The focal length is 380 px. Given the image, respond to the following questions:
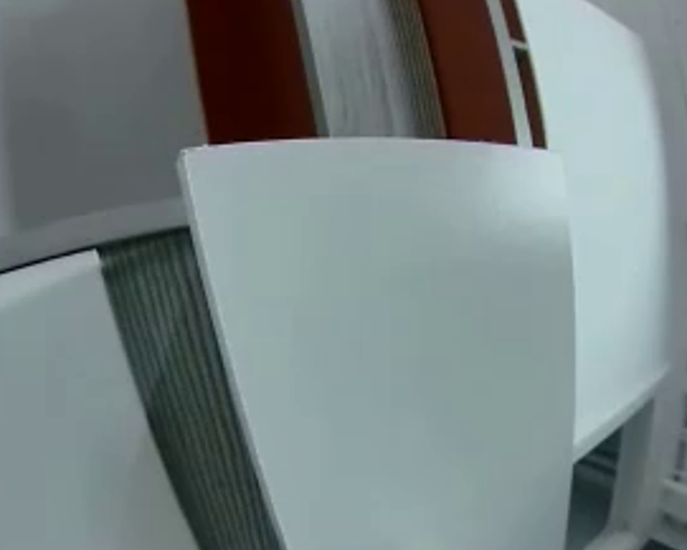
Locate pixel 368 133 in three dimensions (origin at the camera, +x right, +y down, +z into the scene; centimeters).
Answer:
(1.2, -6.8, 18.5)

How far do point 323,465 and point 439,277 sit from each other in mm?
60

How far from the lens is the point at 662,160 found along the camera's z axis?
4.202 feet

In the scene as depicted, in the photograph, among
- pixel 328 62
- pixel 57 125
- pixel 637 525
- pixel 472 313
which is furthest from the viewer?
pixel 637 525

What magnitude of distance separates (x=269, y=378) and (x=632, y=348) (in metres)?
1.489

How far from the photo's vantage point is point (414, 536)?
9.4 cm

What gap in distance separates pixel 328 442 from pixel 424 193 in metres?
0.071

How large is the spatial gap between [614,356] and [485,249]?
129.3 centimetres

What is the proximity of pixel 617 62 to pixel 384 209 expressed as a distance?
1.535 metres

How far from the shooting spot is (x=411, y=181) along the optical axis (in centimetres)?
10.6

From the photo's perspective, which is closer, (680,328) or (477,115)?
(477,115)

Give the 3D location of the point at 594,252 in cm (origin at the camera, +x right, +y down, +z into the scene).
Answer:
(69.6, -9.1, 98.6)

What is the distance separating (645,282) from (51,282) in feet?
5.172

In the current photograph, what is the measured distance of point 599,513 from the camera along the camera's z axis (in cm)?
163.8

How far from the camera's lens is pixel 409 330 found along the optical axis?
10.1 centimetres

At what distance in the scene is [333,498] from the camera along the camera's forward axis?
0.087 m

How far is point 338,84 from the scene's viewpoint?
0.584 feet

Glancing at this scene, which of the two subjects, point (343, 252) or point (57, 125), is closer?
point (343, 252)

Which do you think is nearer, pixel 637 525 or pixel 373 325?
pixel 373 325

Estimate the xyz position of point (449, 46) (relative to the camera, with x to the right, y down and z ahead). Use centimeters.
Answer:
(5.5, -12.2, 19.5)

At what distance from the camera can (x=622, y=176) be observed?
1.080 meters

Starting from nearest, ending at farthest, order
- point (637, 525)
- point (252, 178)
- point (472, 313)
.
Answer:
point (252, 178) → point (472, 313) → point (637, 525)

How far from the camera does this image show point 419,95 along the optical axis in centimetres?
20.0
